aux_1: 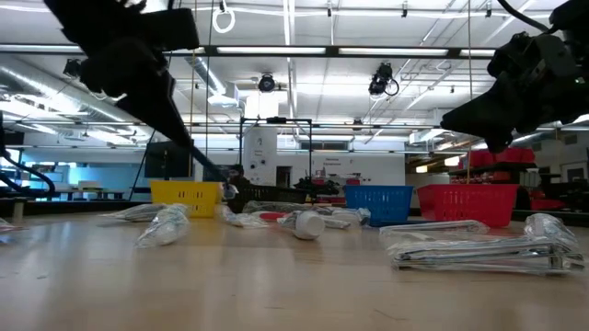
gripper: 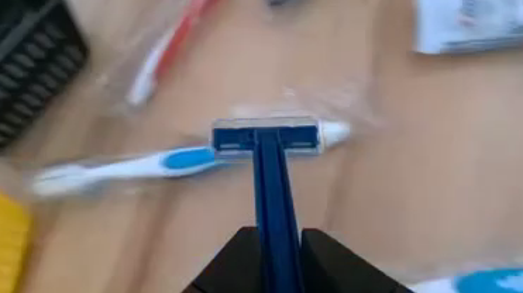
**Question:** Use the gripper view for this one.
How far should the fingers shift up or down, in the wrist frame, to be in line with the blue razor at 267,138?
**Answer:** Up 1.6 cm

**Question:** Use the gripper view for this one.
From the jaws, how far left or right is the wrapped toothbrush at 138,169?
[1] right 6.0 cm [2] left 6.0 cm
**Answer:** [2]

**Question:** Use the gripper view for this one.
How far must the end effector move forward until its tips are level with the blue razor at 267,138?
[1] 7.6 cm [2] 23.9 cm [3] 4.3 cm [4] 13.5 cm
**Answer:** [3]

